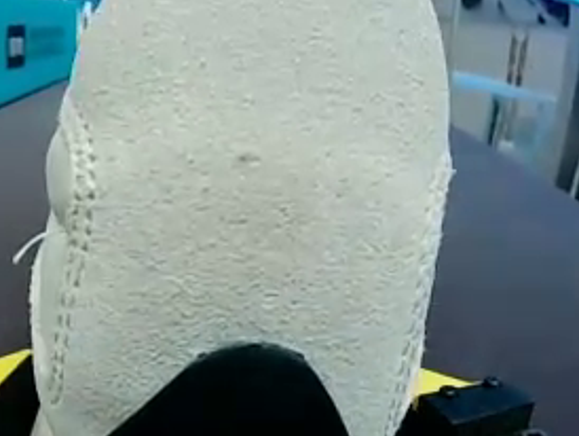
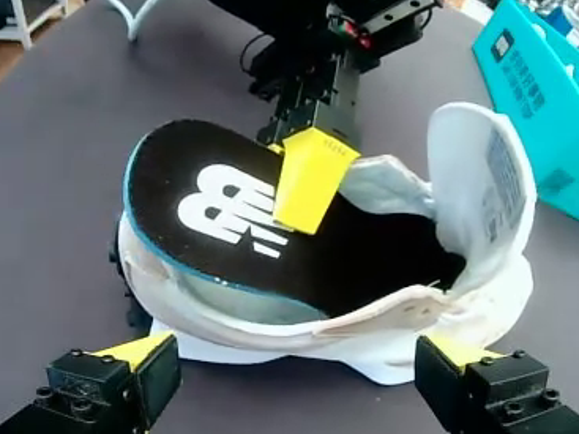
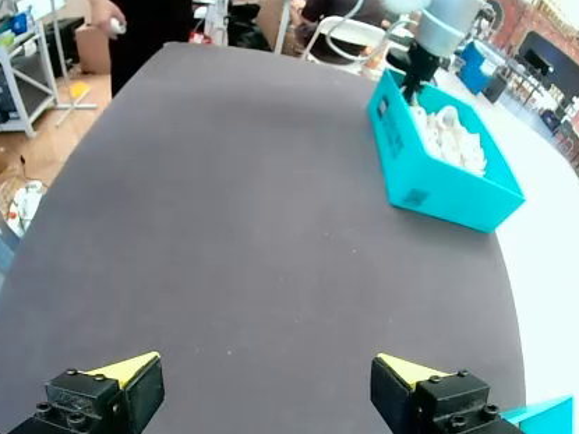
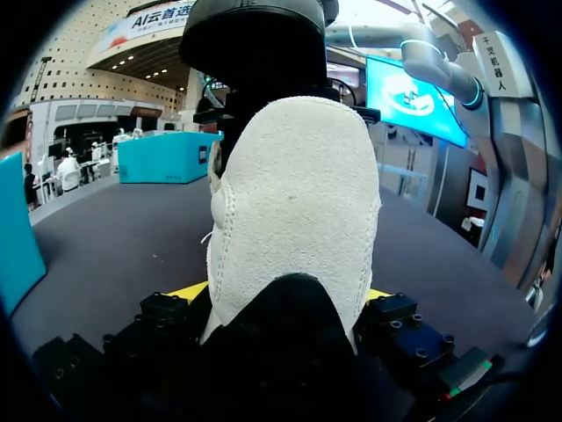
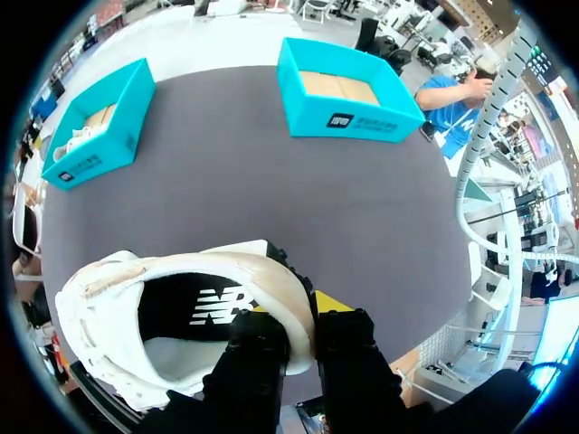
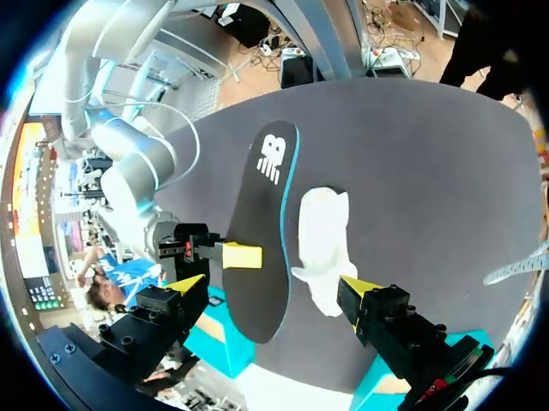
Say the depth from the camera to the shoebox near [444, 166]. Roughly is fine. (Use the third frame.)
Maybe 46 cm.
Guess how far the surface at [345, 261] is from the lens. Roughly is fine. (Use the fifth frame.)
I'd say 40 cm.
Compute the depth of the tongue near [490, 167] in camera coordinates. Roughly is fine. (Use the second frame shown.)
Approximately 11 cm.
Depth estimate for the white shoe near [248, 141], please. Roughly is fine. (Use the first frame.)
The white shoe near [248, 141] sits about 5 cm away.
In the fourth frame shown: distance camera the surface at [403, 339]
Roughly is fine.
Depth: 4 cm.
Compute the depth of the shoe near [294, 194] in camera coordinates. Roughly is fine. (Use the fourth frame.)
About 6 cm from the camera.
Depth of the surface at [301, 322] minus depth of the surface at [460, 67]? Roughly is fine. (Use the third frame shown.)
Depth difference is -357 cm.
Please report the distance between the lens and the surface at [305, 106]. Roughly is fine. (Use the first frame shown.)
It's roughly 5 cm from the lens.
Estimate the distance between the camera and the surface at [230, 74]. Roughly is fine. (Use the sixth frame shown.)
The surface at [230, 74] sits about 154 cm away.
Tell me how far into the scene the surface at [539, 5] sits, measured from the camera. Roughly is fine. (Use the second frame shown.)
Estimated at 318 cm.
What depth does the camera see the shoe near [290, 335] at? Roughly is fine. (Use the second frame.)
The camera is 12 cm from the shoe near [290, 335].
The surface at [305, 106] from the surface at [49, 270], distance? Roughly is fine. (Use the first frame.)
Around 4 cm.
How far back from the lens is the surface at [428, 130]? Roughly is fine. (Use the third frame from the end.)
105 cm.
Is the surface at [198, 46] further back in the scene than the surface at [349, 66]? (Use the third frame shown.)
no
